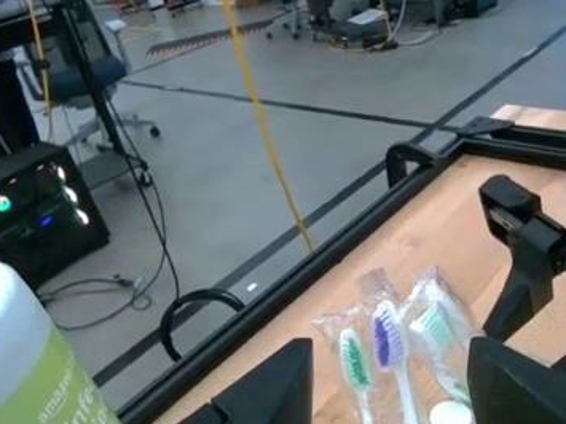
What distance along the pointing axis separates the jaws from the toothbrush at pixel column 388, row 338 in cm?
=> around 11.7 centimeters
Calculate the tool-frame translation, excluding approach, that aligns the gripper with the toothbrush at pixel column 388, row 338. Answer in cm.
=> right by 1.1 centimeters and down by 5.9 centimeters
